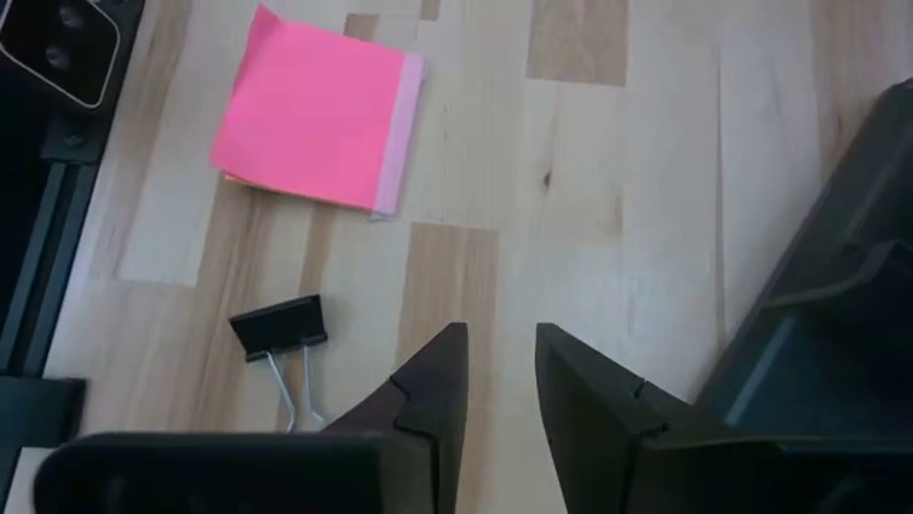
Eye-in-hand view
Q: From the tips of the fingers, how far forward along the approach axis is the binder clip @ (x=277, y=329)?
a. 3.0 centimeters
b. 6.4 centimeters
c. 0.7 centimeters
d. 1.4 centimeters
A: b
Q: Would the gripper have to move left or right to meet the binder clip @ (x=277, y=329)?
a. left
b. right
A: a
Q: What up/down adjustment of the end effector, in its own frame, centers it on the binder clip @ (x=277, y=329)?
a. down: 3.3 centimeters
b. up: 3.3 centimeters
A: a
